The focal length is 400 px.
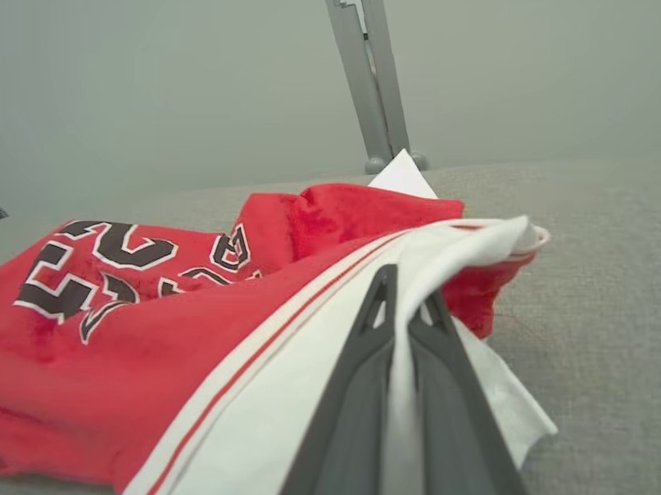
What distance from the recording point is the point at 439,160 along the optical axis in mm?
650

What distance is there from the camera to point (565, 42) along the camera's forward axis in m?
0.482

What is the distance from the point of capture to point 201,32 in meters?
0.633

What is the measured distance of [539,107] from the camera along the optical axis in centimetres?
54.3

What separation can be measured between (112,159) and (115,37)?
0.258 meters

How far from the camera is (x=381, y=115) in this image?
632 millimetres

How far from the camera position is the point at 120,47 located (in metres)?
0.694

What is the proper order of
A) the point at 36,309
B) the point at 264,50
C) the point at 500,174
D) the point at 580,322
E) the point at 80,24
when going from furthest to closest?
the point at 80,24 → the point at 264,50 → the point at 500,174 → the point at 36,309 → the point at 580,322

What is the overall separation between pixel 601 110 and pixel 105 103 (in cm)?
83.3

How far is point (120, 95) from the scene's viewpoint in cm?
75.6

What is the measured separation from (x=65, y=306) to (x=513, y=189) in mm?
300

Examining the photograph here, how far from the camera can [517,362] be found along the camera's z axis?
6.72 inches

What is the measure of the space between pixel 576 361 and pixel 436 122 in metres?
0.514

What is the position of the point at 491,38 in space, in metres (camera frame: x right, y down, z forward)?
(0.215, -0.281, 0.510)

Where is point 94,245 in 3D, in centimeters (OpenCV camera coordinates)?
(-14.7, -0.1, 27.3)

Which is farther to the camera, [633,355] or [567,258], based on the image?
[567,258]

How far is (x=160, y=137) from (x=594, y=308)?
79.1 cm

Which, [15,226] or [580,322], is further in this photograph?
[15,226]

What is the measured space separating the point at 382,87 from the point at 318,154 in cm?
16.8

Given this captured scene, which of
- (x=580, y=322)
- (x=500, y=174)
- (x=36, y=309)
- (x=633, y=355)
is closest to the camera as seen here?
(x=633, y=355)

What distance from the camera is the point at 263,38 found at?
0.610 m

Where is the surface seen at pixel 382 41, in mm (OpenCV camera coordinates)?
(74, -292, 559)

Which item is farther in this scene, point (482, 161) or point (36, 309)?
point (482, 161)
